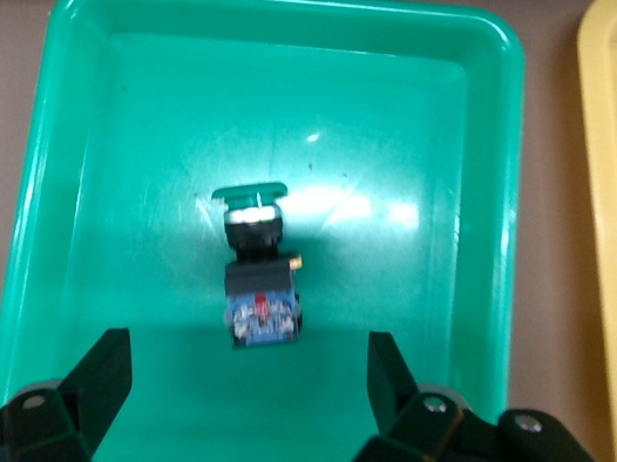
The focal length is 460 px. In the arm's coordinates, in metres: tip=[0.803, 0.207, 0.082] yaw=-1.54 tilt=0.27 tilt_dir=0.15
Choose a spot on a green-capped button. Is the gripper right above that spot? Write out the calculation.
Green-capped button: pixel (257, 269)
Spot straight below the gripper: (263, 324)
Offset right in the image ≈ -0.003 m
Offset up in the image ≈ 0.026 m
Image right, in the arm's axes = (cos(yaw), sin(yaw)) = (cos(-1.54), sin(-1.54)) = (0.031, -1.000)
Image up, in the arm's axes = (-sin(yaw), cos(yaw)) = (1.000, 0.031)
Move = offset right × image right + offset up × image up = -0.003 × (0.031, -1.000) + 0.026 × (1.000, 0.031) = (0.026, 0.004) m
New position = tip + move = (0.803, 0.207) + (0.026, 0.004) = (0.829, 0.211) m
Distance to move = √(0.026² + 0.004²) = 0.026 m
Lined up (within 0.02 m)? 0.026 ≥ 0.02, so no
